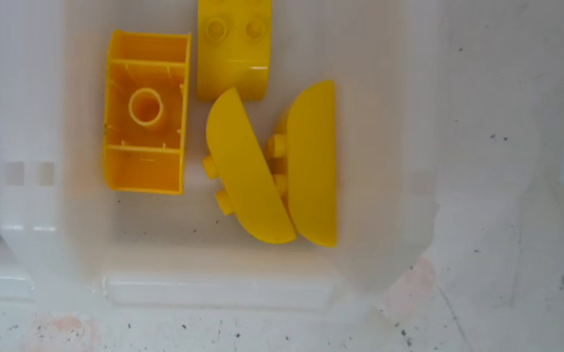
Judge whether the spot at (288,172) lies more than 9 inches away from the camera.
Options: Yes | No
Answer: No
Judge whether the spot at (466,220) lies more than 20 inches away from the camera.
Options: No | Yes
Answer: No
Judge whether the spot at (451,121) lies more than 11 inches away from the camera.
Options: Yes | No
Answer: No
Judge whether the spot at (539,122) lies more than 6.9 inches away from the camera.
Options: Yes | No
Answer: Yes
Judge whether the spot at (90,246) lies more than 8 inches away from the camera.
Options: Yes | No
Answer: No
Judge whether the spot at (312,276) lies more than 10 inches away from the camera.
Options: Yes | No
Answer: No
